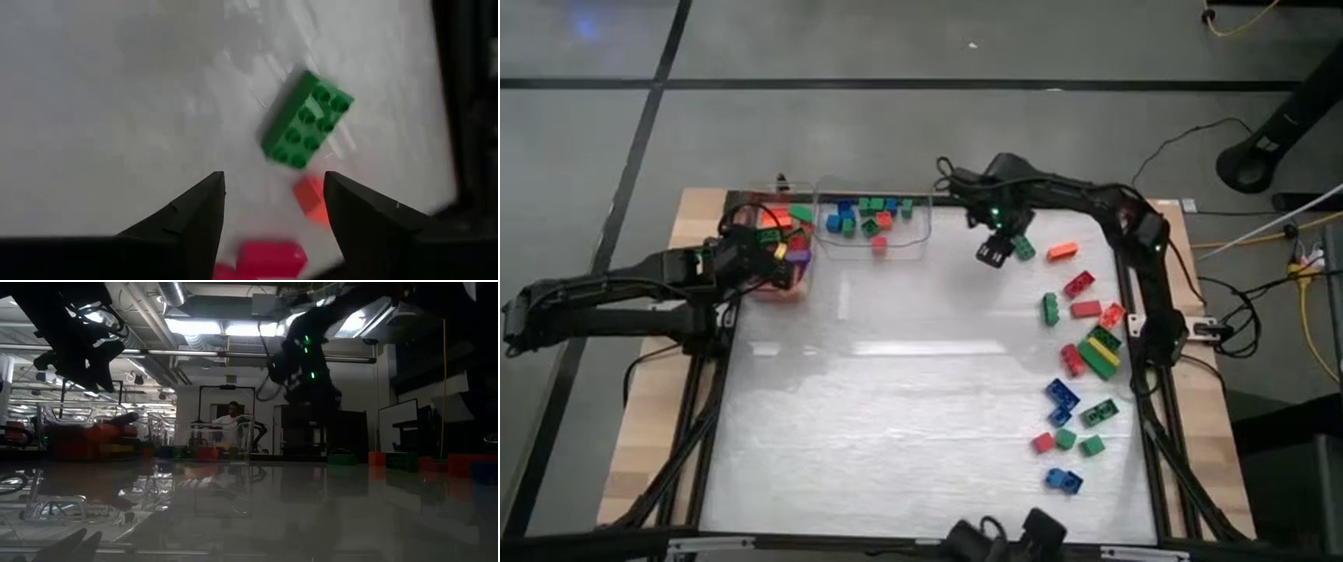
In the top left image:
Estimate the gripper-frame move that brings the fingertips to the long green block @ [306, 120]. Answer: right 0.026 m / up 0.010 m / forward 0.060 m
